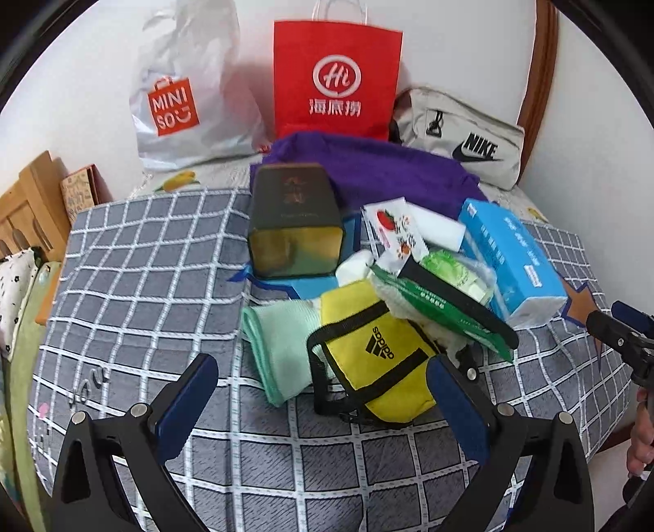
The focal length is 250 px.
How far do you reckon the Minisho plastic bag seen at (x=180, y=102) is from the yellow pouch seen at (x=380, y=352) in inches? No need to be exact. Number only.
17
How far is the spot at pixel (x=295, y=130) from me, looking through this camera in inches? No need to be exact. Number only.
17
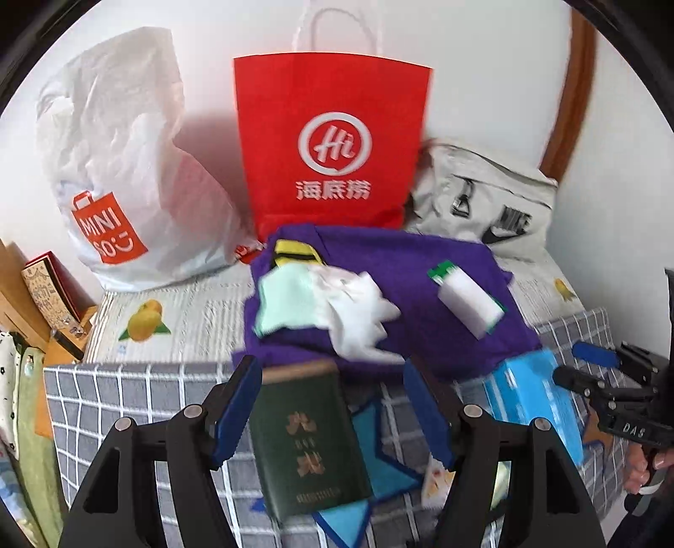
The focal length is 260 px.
How far do you reckon the green box seen at (x=307, y=439) is from the red paper bag seen at (x=332, y=143) in inches? No need to be exact. Number only.
12
How far is the red paper bag seen at (x=332, y=143) from me, looking through this camera in inches? No need to be exact. Number only.
11
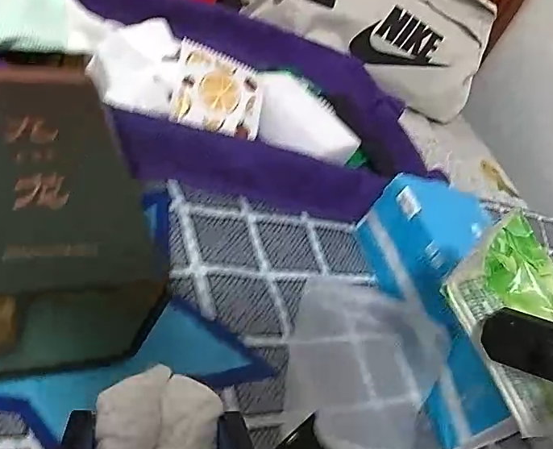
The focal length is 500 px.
How far do you reckon the dark green tin seen at (x=33, y=224) is from the spot at pixel (x=54, y=347) in inches? No need to be exact. Number only.
2
How far is the dark green tin seen at (x=33, y=224) from me, looking through this camera in inches? No need to be exact. Number only.
6
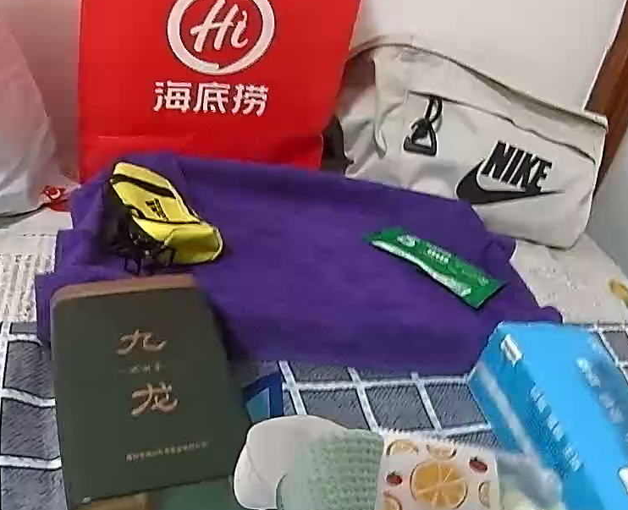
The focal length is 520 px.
How far do you reckon the spot at pixel (x=585, y=214) is from the spot at pixel (x=438, y=95) in inches? No need to be exact. Number only.
10
How far is the spot at pixel (x=66, y=408) from me, looking through this camera in inches? No need to be exact. Number only.
7
